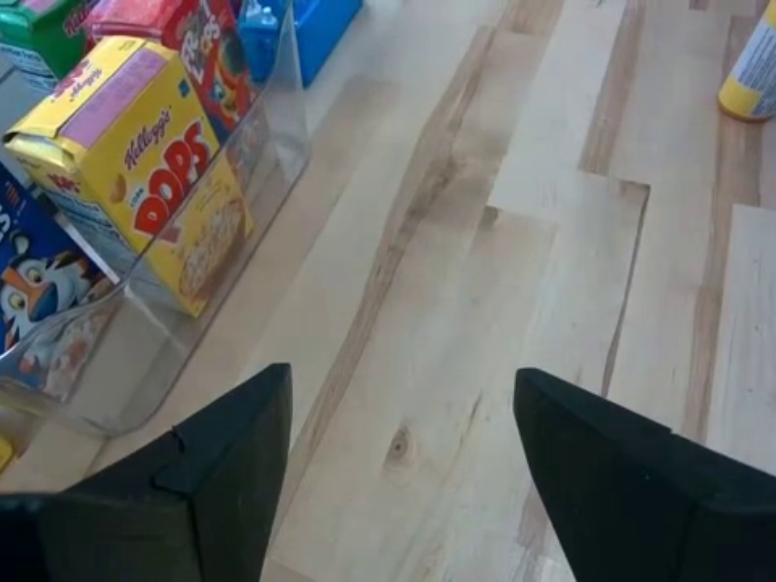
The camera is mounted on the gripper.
Question: Should the camera pan left to bring the yellow-capped bottle seen at (757, 105) to the centre of the shot?
(a) yes (b) no
Answer: b

Question: Would pulling the yellow-capped bottle seen at (757, 105) to the right bring it closer to the centre of the photo?
(a) no (b) yes
Answer: a

Question: To slip past the yellow box seen at (113, 144) without contact, should the gripper travel along the right or left part of the frame?
(a) right (b) left
Answer: a

